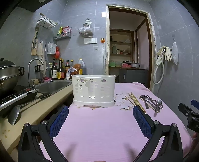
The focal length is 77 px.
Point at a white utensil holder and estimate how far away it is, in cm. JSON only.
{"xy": [93, 90], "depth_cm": 29.4}
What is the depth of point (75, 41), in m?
0.906
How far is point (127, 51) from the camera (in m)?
2.083
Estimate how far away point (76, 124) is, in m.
0.204
